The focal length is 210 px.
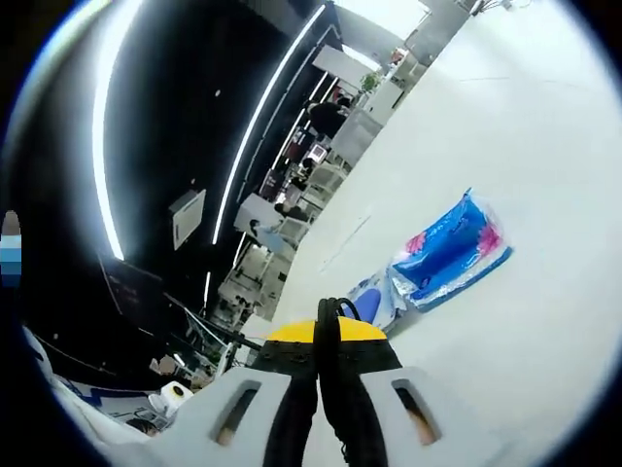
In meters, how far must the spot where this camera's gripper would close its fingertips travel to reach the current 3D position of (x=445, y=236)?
0.14

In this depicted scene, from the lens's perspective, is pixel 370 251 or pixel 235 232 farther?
pixel 235 232

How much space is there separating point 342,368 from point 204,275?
5941 mm

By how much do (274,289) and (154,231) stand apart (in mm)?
3213

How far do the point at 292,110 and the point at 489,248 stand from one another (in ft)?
19.89

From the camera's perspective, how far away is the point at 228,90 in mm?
2474

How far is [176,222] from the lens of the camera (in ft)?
9.07

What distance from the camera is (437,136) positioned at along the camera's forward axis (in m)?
0.36

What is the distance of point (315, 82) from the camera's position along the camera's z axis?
491.3 centimetres

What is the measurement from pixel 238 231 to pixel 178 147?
11.008 ft

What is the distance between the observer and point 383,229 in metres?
0.41

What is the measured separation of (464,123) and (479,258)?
0.28m

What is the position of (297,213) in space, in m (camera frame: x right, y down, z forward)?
(-0.410, -0.224, 3.442)

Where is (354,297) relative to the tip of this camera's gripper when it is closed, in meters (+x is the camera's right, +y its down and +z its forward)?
(0.046, 0.071, 0.223)

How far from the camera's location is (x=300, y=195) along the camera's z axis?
3.87 metres

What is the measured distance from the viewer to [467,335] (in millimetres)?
131

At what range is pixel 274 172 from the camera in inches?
148.62

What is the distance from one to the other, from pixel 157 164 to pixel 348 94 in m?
5.13

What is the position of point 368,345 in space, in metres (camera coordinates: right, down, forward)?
(0.021, 0.053, 0.079)

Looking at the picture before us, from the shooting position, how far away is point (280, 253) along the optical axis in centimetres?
404.1

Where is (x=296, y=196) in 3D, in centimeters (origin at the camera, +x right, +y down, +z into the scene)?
(-48.2, -58.6, 386.7)

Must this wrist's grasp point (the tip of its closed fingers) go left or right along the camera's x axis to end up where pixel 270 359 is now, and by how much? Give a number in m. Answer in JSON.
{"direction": "left", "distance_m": 0.032}

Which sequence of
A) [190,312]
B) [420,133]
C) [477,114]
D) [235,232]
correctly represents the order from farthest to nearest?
[235,232] > [190,312] > [420,133] > [477,114]

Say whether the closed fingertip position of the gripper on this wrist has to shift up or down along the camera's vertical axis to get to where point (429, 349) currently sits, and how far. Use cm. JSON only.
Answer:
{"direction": "down", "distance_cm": 7.0}

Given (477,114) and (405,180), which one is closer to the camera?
(477,114)

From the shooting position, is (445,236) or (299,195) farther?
(299,195)

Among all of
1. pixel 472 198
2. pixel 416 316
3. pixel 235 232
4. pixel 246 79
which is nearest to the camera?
pixel 472 198
